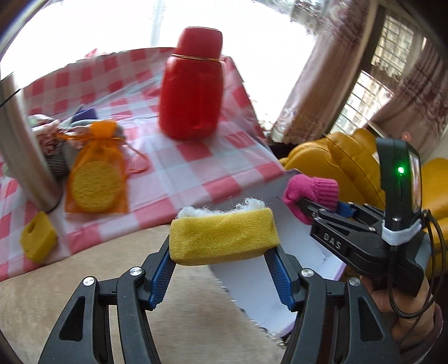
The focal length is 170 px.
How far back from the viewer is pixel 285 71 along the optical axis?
861 mm

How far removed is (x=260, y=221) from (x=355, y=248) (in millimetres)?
89

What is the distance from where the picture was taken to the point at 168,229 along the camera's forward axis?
213mm

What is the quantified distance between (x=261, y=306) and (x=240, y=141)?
1.167 feet

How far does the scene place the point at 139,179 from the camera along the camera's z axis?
0.826ft

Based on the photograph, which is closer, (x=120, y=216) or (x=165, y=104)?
(x=120, y=216)

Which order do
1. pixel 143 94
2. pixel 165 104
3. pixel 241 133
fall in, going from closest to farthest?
pixel 165 104 < pixel 241 133 < pixel 143 94

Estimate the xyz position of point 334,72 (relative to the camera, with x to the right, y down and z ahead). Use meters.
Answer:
(0.790, -0.832, 0.769)

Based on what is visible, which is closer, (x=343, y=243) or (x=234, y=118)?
(x=343, y=243)

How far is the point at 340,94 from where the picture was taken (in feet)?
2.970

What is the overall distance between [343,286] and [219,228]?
76 millimetres

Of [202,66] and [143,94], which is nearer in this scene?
[202,66]

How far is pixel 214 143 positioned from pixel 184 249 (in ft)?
0.952

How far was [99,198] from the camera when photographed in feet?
0.642

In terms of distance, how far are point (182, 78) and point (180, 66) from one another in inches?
0.96

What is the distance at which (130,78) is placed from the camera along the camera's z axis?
1.483ft

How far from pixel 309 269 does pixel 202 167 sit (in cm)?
24.9

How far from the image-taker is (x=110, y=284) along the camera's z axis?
0.065m

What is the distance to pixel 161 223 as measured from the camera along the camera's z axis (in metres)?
0.221

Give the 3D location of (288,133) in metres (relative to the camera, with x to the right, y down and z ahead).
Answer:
(0.547, -0.479, 1.254)

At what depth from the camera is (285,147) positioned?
1.392m

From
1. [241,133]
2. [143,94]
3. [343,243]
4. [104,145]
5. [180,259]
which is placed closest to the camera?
[180,259]

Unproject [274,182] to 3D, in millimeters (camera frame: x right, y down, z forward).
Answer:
(111, -21, 344)
